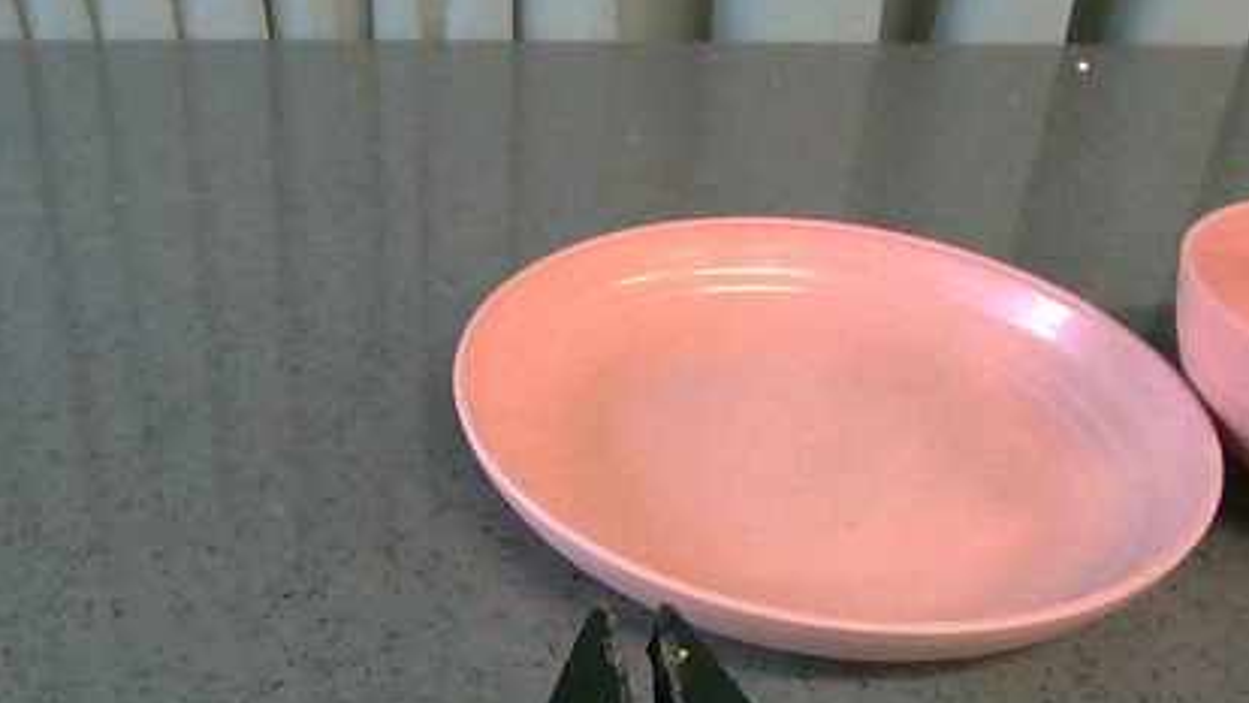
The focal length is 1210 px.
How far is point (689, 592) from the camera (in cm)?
24.8
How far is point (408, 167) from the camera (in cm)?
52.5
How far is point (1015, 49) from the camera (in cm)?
68.2
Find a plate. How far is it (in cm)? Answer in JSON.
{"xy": [846, 442], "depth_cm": 33.7}
